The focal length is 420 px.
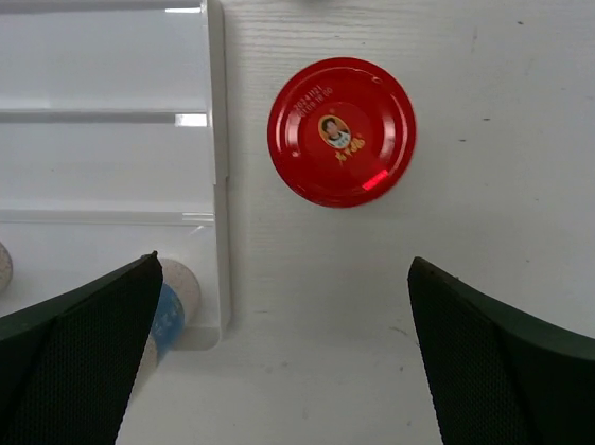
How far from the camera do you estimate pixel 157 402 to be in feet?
1.262

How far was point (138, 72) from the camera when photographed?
307 millimetres

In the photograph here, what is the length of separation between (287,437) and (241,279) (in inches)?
6.27

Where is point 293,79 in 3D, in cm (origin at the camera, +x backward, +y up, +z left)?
(-18.0, 6.2, 0.2)

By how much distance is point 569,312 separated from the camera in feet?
1.084

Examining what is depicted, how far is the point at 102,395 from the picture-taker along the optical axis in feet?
0.355

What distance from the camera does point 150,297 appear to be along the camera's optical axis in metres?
0.141

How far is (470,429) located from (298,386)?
11.53 inches

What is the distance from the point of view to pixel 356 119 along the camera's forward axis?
0.181 metres

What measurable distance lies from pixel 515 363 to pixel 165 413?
0.384 meters

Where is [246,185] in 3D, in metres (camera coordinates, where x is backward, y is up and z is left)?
(-0.328, 0.029, 0.040)

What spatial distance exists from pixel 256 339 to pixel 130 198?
157 millimetres

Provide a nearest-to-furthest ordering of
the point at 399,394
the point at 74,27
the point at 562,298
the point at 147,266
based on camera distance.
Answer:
the point at 147,266
the point at 74,27
the point at 562,298
the point at 399,394

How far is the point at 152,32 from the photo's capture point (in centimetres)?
29.9

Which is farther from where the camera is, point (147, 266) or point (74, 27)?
point (74, 27)

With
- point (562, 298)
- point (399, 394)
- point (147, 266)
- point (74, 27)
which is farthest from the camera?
point (399, 394)

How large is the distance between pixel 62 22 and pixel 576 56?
37.0cm

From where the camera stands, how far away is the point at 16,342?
3.00 inches

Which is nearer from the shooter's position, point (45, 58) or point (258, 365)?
point (45, 58)

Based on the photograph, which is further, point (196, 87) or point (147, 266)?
point (196, 87)

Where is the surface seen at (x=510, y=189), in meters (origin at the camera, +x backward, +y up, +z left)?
(-0.311, 0.025, -0.162)

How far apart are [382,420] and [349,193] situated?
10.51 inches

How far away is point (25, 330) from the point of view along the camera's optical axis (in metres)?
0.082
